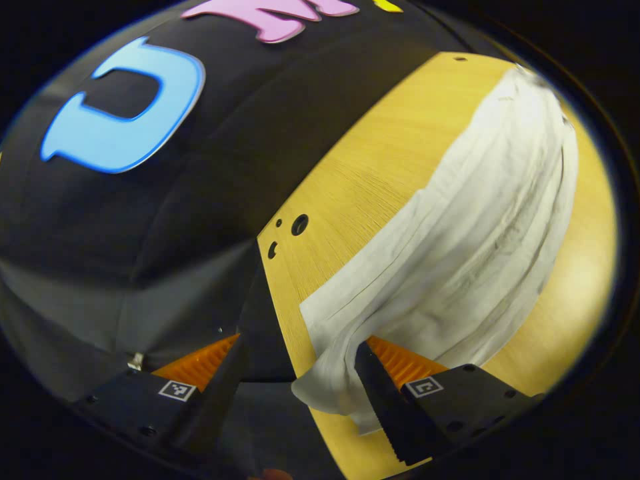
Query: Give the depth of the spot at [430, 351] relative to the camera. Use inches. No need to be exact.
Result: Approximately 6 in.
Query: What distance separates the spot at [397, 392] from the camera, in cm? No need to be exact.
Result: It's about 7 cm away.
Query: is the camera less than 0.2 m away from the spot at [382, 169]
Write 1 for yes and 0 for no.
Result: 0
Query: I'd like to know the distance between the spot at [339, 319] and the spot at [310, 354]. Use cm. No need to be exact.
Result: Somewhere around 8 cm.
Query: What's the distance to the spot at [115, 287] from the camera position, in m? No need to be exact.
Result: 0.34 m.
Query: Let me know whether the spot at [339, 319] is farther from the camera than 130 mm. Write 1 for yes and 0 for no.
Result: 1
